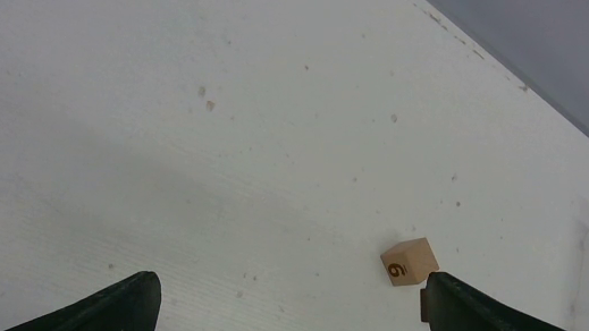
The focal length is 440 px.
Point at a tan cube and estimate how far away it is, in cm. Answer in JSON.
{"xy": [410, 261], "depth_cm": 35.7}
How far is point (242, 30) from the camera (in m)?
0.346
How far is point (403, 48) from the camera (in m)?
0.442
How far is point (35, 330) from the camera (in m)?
0.094
